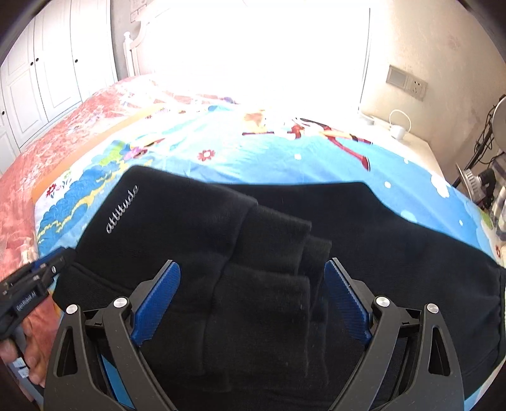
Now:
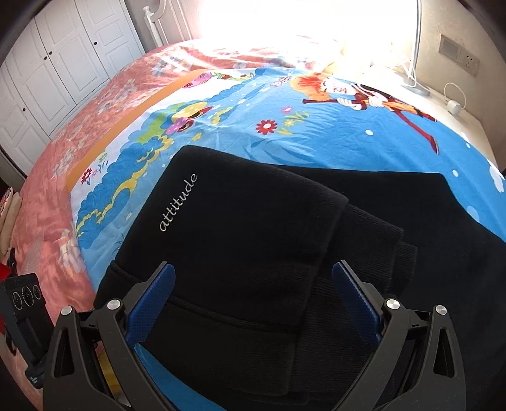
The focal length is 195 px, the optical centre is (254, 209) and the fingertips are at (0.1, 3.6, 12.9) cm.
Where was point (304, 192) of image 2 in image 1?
[219, 198]
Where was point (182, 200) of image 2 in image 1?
[124, 207]
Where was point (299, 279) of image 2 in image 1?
[212, 267]
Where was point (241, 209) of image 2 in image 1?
[168, 213]
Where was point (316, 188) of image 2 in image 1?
[229, 193]
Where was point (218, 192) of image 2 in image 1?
[152, 200]
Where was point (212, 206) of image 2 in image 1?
[147, 211]
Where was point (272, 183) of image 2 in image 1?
[195, 192]
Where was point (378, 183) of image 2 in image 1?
[299, 193]
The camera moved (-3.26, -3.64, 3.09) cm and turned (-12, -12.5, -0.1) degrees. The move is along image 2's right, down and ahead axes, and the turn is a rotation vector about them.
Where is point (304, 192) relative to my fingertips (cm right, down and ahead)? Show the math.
In image 1: (219, 198)
Lens distortion: small
With the camera's turn undone = (219, 198) rotated by (12, 12.5, 0.1) degrees = (262, 156)
Shift in x = 262 − 304 = -42 px
Pixels from centre = 262 − 254 = 8 px
Depth = (focal length × move right − pixels from centre × move ahead) / shift = (195 × (-3.26) − 8 × 3.09) / (-42) = (-635.7 − 24.72) / (-42) = -660.42 / (-42) = 15.7 cm
Right of the camera = (x − centre x) × depth / focal length = (304 − 254) × 15.7 / 195 = 4.0 cm
Down from the camera = (y − centre y) × depth / focal length = (192 − 209) × 15.7 / 195 = -1.4 cm
Offset = (right, down, depth) − fingertips = (4.0, -1.4, 15.7) − (0.1, 3.6, 12.9) = (3.9, -5.0, 2.8) cm
Between the fingers? no
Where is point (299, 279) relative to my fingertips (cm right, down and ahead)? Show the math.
In image 1: (212, 267)
Lens distortion: small
With the camera's turn undone = (212, 267) rotated by (12, 12.5, 0.1) degrees = (256, 224)
Shift in y = 224 − 279 = -55 px
Pixels from centre = 224 − 209 = 15 px
Depth = (focal length × move down − pixels from centre × move ahead) / shift = (195 × (-3.64) − 15 × 3.09) / (-55) = (-709.8 − 46.35) / (-55) = -756.15 / (-55) = 13.7 cm
Right of the camera ≈ 3.4 cm
Down from the camera ≈ 5.3 cm
Offset = (right, down, depth) − fingertips = (3.4, 5.3, 13.7) − (0.1, 3.6, 12.9) = (3.3, 1.7, 0.8) cm
Between the fingers? maybe
